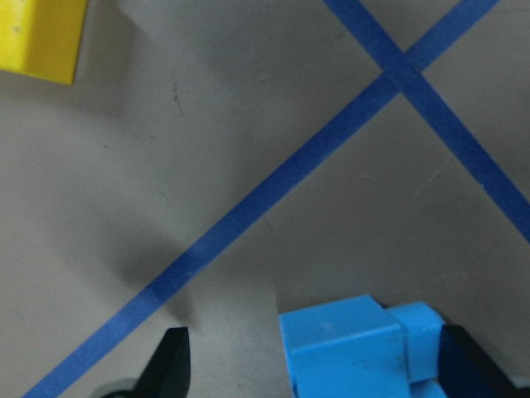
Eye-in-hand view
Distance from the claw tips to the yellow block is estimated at 15 cm.
